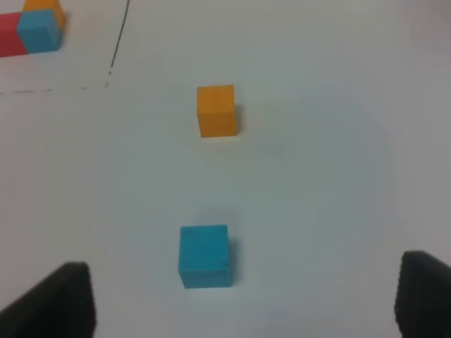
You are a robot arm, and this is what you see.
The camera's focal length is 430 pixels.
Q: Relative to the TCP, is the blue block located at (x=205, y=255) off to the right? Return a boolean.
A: False
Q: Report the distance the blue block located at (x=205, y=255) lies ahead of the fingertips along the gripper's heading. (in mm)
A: About 170 millimetres along the axis.
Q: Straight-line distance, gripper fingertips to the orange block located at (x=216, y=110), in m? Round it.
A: Around 0.30 metres to the orange block located at (x=216, y=110).
